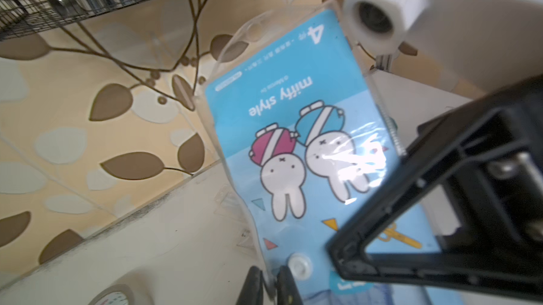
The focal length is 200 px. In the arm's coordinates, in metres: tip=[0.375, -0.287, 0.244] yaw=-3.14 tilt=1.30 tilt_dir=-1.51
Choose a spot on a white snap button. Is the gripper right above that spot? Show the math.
White snap button: pixel (299, 265)
Going straight down, the gripper lands at: (274, 284)
Gap right in the picture ≈ 0.014 m
Gap up in the picture ≈ 0.005 m
Picture right, in the arm's axes = (cos(yaw), sin(yaw)) = (cos(-3.14), sin(-3.14)) = (-1.000, -0.002)
Picture up, in the arm's axes = (-sin(yaw), cos(yaw)) = (0.002, -1.000)
Move = gap right × picture right + gap up × picture up = 0.014 × (-1.000, -0.002) + 0.005 × (0.002, -1.000) = (-0.014, -0.005) m
New position = tip + move = (0.375, -0.287) + (-0.014, -0.005) = (0.361, -0.292) m
Length of the move = √((-0.014)² + (-0.005)²) = 0.015 m
Lined up (within 0.02 m)? 0.015 < 0.02, so yes
